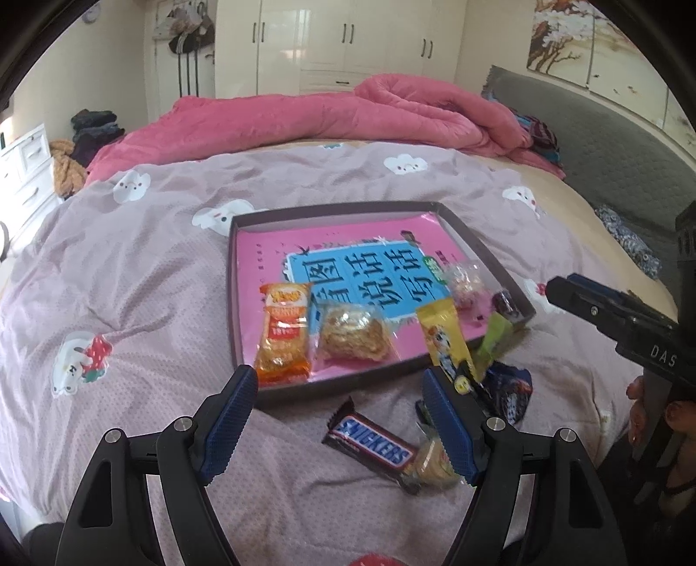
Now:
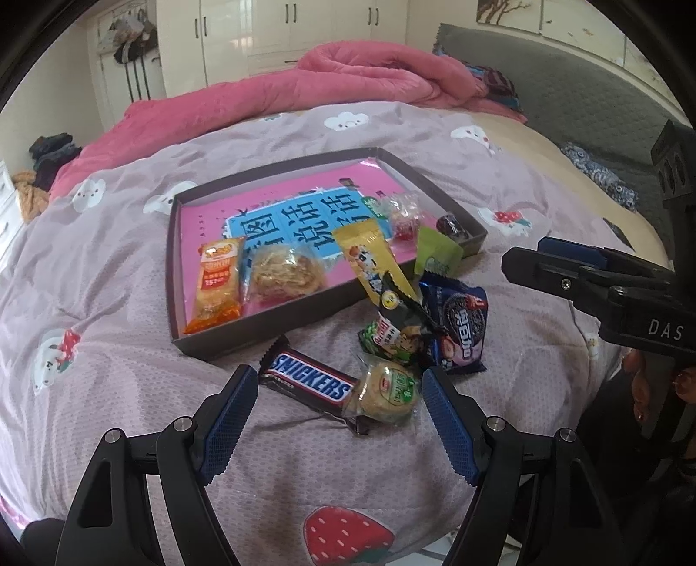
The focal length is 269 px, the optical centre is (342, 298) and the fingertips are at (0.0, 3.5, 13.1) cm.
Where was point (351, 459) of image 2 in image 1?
[399, 514]
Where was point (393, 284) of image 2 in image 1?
[468, 372]
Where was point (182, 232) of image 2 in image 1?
[238, 260]
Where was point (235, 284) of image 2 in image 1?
[304, 338]
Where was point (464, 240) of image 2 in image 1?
[516, 319]
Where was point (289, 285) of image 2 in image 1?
[360, 349]
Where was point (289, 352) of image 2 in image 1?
[356, 415]
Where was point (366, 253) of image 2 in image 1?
[443, 333]
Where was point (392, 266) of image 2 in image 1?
[464, 350]
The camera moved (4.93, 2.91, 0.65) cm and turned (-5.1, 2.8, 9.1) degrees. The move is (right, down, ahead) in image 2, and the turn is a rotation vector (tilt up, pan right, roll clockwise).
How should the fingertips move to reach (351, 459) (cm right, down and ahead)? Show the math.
Same point in image 1: (399, 514)
Lens distortion: too large to triangulate
Depth by eye ≈ 14.9 cm
Right of the camera ≈ 0.5 cm
Down from the camera ≈ 10.2 cm
Offset = (right, down, depth) - fingertips = (0.5, 10.2, 14.9) - (0.0, 3.5, 13.1) = (0.5, 6.7, 1.8) cm
Between the fingers? no
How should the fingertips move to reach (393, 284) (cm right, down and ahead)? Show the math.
Same point in image 1: (468, 372)
Lens distortion: too large to triangulate
Depth by eye ≈ 16.0 cm
Right of the camera = (x - centre x) × depth / focal length = (393 - 342) × 16.0 / 269 = 3.0 cm
Down from the camera = (y - centre y) × depth / focal length = (284 - 298) × 16.0 / 269 = -0.8 cm
Offset = (right, down, depth) - fingertips = (3.0, -0.8, 16.0) - (0.0, 3.5, 13.1) = (3.0, -4.3, 2.9) cm
Between the fingers? no
